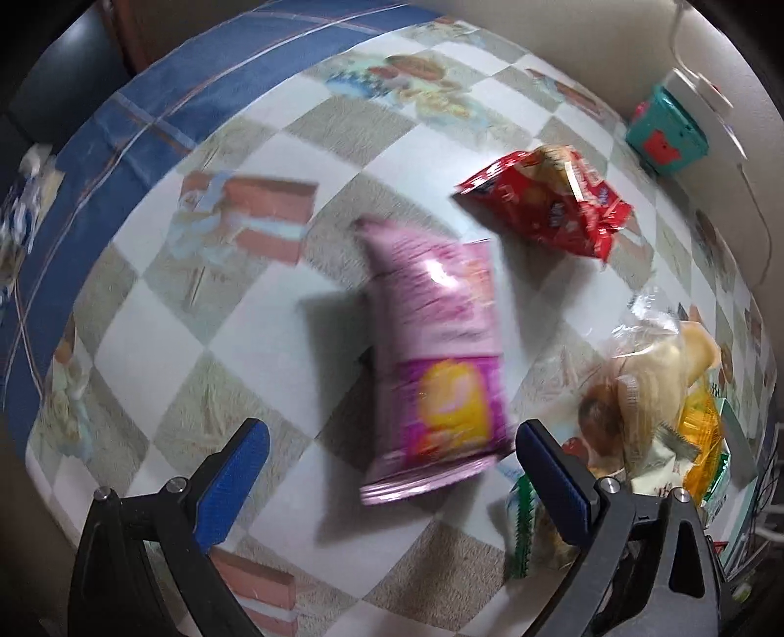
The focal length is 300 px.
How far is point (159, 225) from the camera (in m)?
0.131
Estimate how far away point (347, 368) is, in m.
0.131
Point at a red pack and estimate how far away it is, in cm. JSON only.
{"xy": [548, 193], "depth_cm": 12.8}
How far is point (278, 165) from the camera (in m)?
0.145
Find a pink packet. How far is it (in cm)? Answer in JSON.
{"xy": [439, 397], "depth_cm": 9.7}
